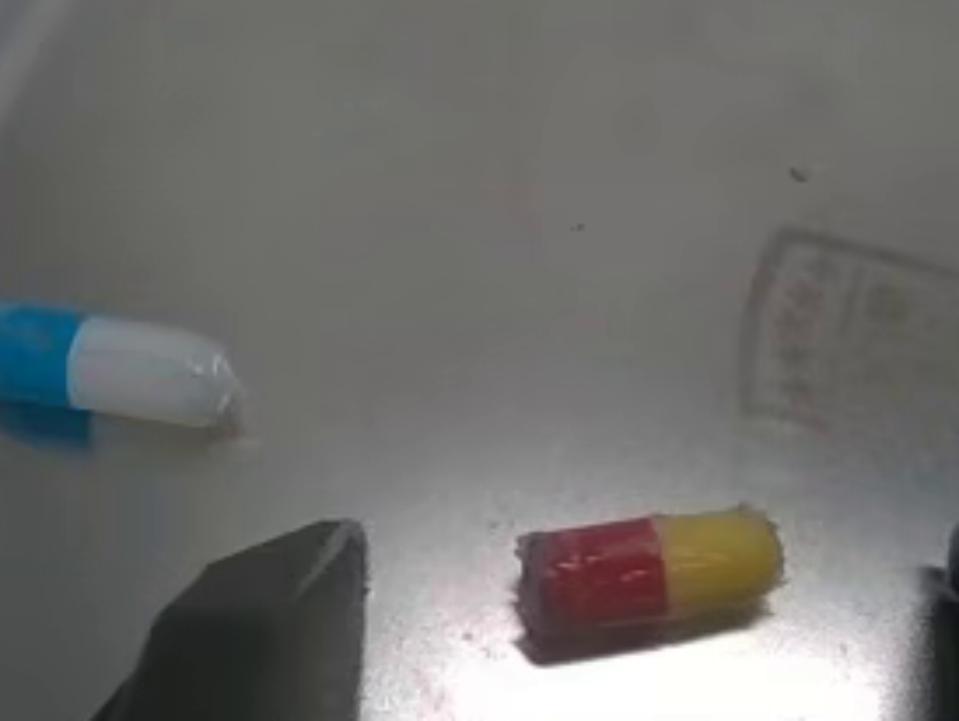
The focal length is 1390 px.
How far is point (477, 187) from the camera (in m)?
0.126
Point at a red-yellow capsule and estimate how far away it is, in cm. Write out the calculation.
Pixel: (631, 572)
Endpoints: (524, 582), (782, 556)
Apparent span = √((782 − 524)² + (582 − 556)²) = 259 px
Actual span ≈ 1.9 cm
Depth = focal length × actual span / apparent span = 1390 × 1.9 / 259 = 10.2 cm
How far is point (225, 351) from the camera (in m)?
0.116
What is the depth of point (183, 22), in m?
0.134
